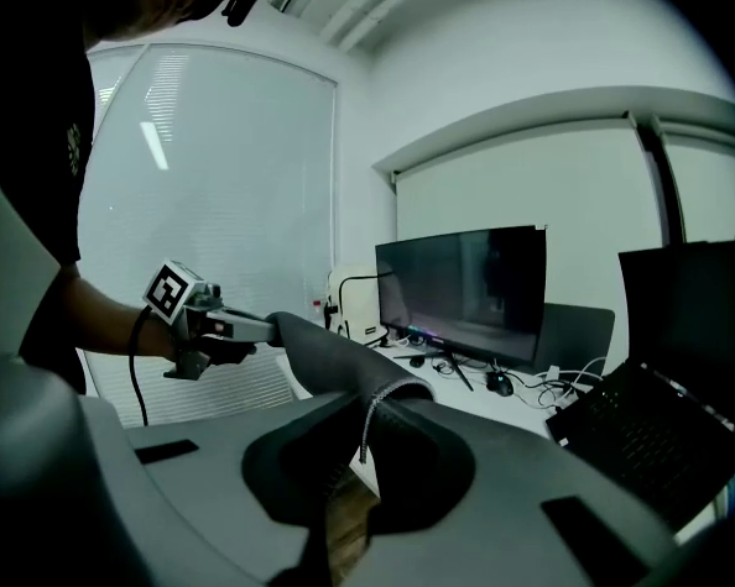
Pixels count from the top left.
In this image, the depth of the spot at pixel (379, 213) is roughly 44 in.
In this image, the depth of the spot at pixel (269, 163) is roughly 28 in.
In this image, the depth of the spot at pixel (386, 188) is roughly 45 in.
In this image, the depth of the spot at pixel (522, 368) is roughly 20 in.
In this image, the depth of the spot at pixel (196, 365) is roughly 8 in.
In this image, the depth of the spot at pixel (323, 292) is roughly 37 in.
